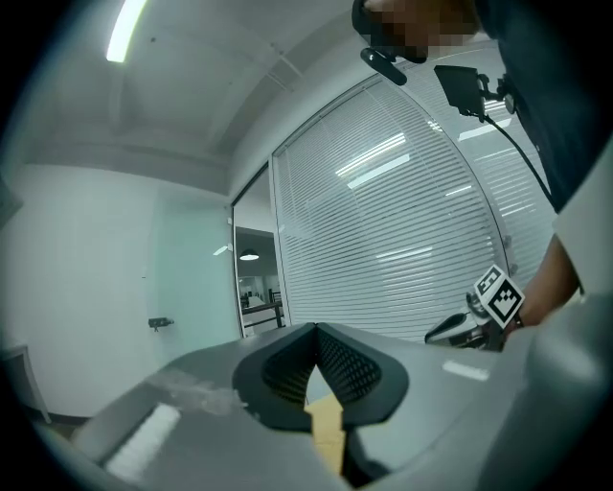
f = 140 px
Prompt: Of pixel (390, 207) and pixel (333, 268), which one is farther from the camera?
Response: Pixel (333, 268)

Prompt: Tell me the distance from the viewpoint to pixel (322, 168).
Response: 82 cm

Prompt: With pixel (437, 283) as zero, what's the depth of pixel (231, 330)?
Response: 86 cm

